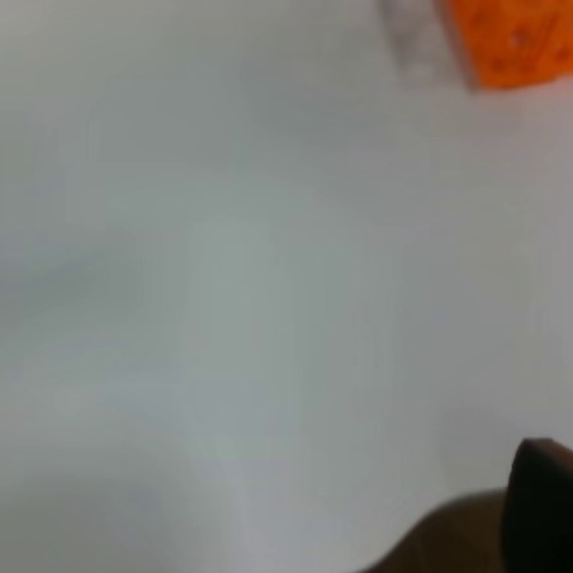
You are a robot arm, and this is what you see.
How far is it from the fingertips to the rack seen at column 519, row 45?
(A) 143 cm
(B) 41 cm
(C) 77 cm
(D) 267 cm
B
